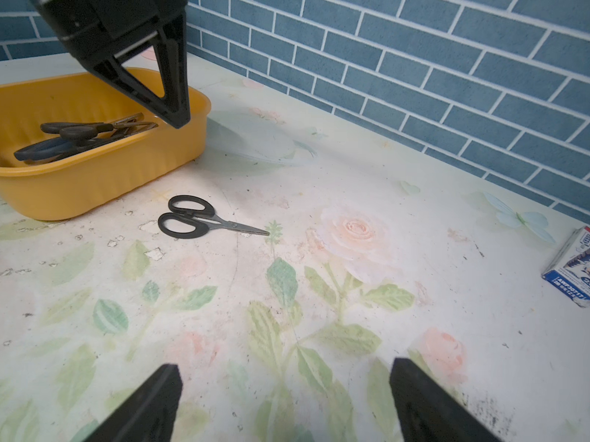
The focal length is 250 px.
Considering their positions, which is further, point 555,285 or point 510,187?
point 510,187

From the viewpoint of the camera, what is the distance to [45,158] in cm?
26.5

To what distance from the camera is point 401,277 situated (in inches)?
11.41

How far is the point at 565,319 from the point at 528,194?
30.6cm

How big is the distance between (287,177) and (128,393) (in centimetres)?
29.1

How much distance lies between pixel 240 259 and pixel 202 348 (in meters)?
0.088

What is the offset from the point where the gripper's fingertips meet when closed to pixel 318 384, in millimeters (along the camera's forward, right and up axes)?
(100, 23, -67)

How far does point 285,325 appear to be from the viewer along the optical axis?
0.219 metres

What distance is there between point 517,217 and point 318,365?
0.443m

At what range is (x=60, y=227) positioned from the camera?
0.229 metres

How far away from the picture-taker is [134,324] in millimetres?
189

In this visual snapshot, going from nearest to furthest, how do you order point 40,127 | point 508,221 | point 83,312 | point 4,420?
point 4,420
point 83,312
point 40,127
point 508,221

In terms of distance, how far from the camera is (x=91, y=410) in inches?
5.85

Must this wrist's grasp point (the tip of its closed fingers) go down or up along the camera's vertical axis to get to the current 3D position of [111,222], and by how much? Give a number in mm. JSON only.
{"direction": "up", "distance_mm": 52}

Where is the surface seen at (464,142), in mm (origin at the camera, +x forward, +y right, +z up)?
(526, 337, 145)

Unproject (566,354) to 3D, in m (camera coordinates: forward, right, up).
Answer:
(0.271, 0.280, -0.129)

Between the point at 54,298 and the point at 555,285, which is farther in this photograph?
the point at 555,285

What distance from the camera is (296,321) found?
22.4 centimetres

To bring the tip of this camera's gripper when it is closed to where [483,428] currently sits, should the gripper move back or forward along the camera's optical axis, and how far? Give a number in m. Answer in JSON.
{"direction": "back", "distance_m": 0.029}

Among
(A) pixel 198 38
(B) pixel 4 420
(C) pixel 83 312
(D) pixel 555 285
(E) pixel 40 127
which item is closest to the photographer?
(B) pixel 4 420

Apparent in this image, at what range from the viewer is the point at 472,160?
1.757 ft

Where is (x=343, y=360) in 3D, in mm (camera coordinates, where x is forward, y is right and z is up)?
(210, 40, -111)

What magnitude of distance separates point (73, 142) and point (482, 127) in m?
0.654

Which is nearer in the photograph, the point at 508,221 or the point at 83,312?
the point at 83,312

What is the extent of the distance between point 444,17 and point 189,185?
495 mm

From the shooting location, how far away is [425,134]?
54.6cm

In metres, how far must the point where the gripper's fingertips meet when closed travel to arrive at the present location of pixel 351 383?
0.136
